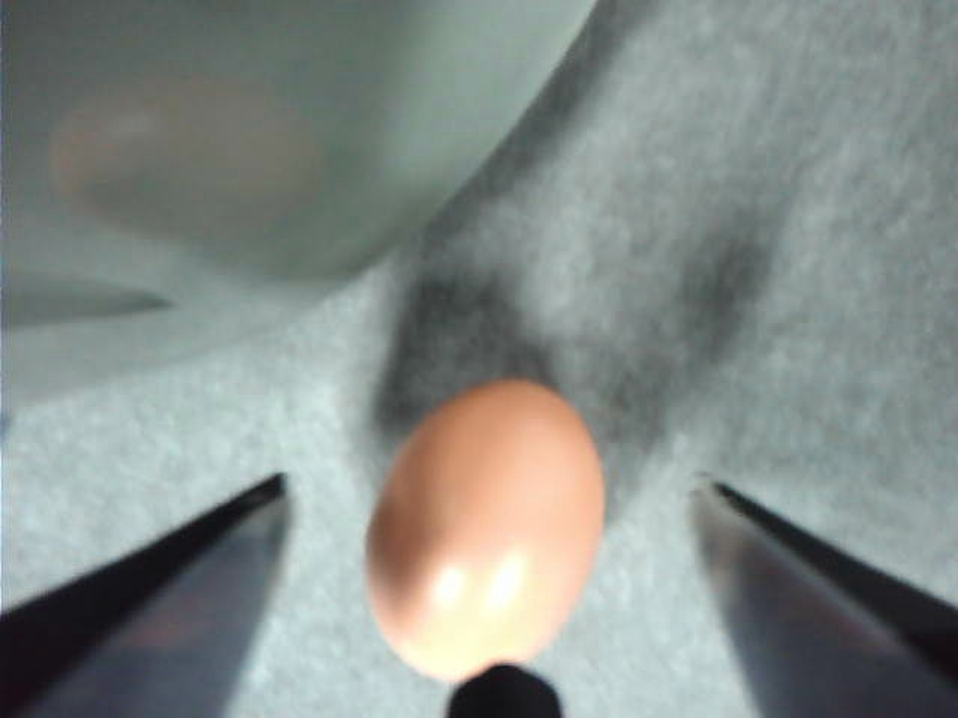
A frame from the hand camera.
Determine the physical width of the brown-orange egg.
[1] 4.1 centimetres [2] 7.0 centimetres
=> [1] 4.1 centimetres
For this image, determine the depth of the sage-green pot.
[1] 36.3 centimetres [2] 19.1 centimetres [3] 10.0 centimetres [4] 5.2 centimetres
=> [4] 5.2 centimetres
